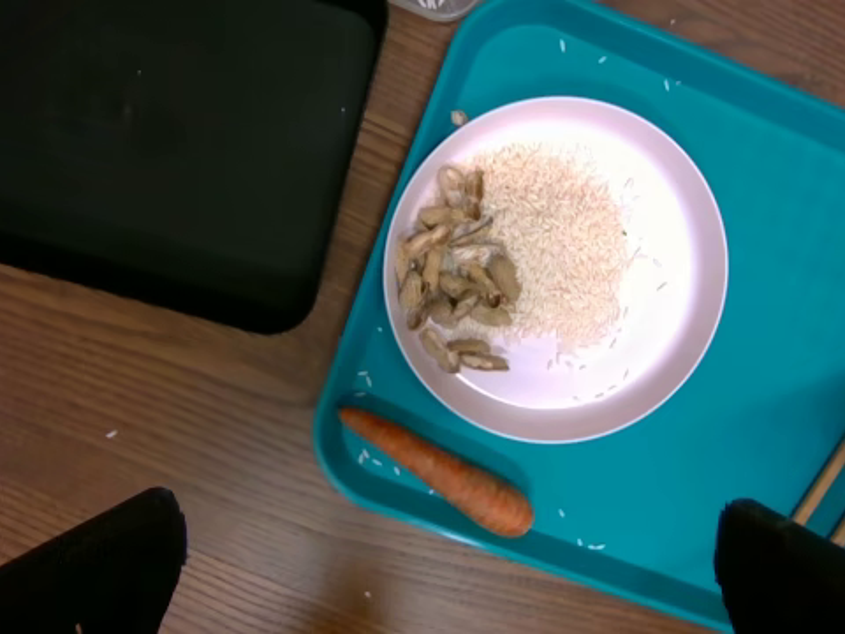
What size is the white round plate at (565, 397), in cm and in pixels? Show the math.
Physical size ~ 18.8 cm
Opposite edges: (433, 393), (678, 147)
Size in pixels = sqrt((678 - 433)**2 + (393 - 147)**2) = 347 px
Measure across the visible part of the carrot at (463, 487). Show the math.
Physical size ~ 12.2 cm
Opposite edges: (342, 420), (530, 524)
Size in pixels = sqrt((530 - 342)**2 + (524 - 420)**2) = 215 px
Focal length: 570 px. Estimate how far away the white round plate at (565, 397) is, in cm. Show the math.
Distance from the camera = focal length * physical size / size in pixels = 570 * 18.8 / 347 = 30.9 cm
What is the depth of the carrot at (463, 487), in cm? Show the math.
Distance from the camera = focal length * physical size / size in pixels = 570 * 12.2 / 215 = 32.3 cm
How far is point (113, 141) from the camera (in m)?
0.312
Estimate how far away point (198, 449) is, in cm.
33.6
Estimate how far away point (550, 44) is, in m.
0.312
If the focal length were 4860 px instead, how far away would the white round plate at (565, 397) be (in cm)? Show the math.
Distance from the camera = focal length * physical size / size in pixels = 4860 * 18.8 / 347 = 263.3 cm
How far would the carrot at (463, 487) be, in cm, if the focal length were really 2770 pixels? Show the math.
Distance from the camera = focal length * physical size / size in pixels = 2770 * 12.2 / 215 = 157.2 cm
